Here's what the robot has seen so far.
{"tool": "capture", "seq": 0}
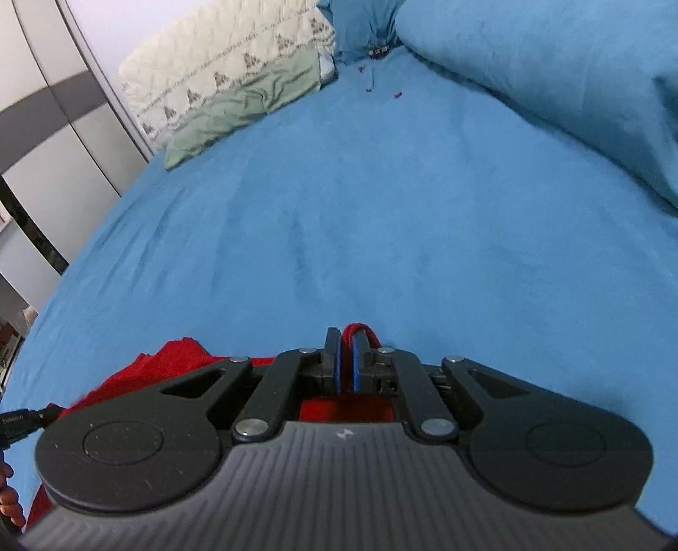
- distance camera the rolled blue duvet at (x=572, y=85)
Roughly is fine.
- approx. 19 cm
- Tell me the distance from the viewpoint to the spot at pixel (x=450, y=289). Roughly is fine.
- approx. 20 cm
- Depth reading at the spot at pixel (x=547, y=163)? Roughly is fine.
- approx. 23 cm
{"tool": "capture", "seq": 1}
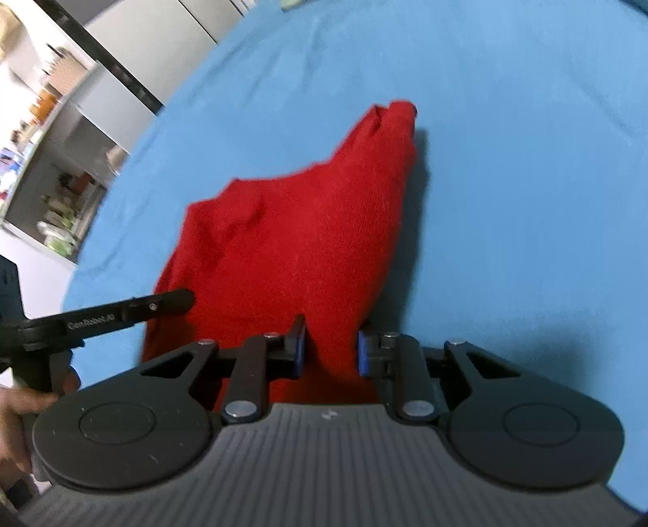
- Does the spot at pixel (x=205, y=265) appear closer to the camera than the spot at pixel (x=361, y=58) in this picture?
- yes
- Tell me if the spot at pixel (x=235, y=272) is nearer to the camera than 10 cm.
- no
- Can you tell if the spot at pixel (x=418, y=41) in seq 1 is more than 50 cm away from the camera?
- no
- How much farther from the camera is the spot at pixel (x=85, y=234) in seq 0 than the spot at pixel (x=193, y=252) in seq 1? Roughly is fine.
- 81 cm
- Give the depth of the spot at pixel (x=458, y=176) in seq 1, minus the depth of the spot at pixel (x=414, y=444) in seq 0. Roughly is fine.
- 16 cm
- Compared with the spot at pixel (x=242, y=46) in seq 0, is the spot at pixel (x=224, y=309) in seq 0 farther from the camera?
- no
